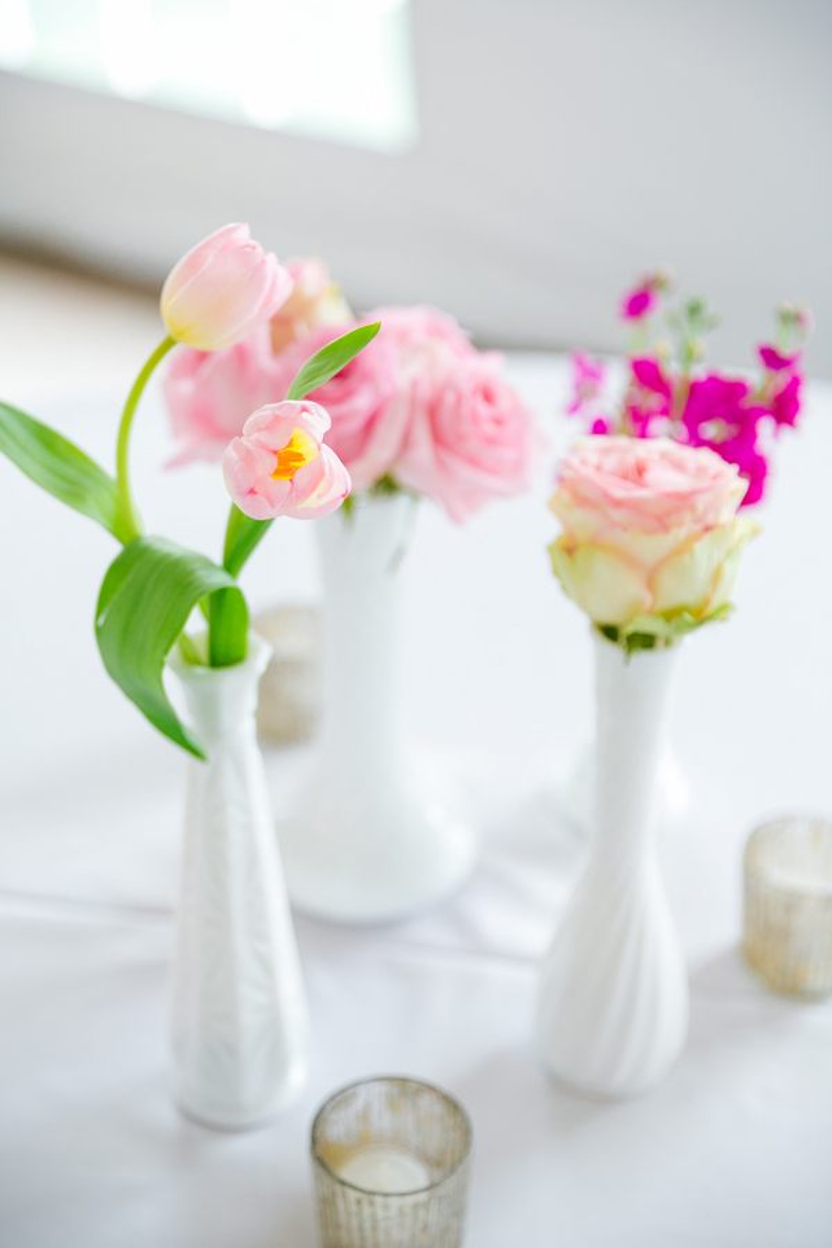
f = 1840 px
The width of the pink rose bloom @ (646,529) is 7 centimetres.
The estimated depth of the white candle from the camera is 70 centimetres.
The maximum extent of the white candle is roughly 3 centimetres.
The estimated length of the pink flower bouquet @ (370,400) is 16 centimetres.
The pink rose bloom @ (646,529) and the gold votive holder @ (290,674) differ in depth, and the closer of them is the pink rose bloom.
The object referred to as the gold votive holder @ (290,674) is roughly 7 centimetres long.
